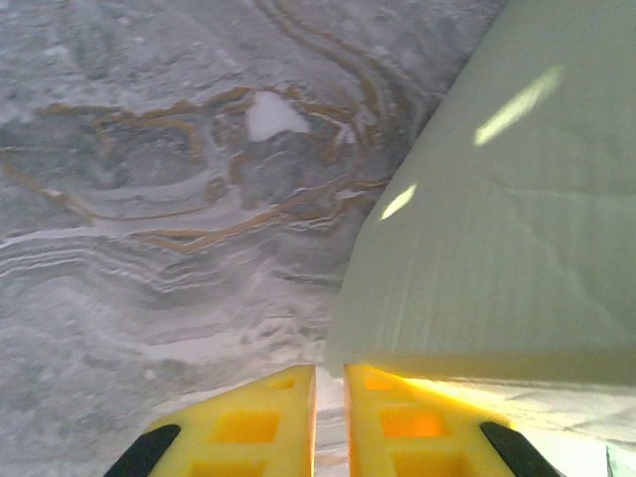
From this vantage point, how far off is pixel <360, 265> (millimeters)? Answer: 139 millimeters
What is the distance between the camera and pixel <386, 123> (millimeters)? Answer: 152 millimeters
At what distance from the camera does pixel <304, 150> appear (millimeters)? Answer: 137 millimeters
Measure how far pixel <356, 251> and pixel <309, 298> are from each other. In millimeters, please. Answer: 24 millimeters
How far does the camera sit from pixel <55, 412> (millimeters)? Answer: 98 millimeters
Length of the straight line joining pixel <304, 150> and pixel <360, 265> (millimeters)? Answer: 45 millimeters
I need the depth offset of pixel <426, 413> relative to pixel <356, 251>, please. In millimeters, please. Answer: -70 millimeters
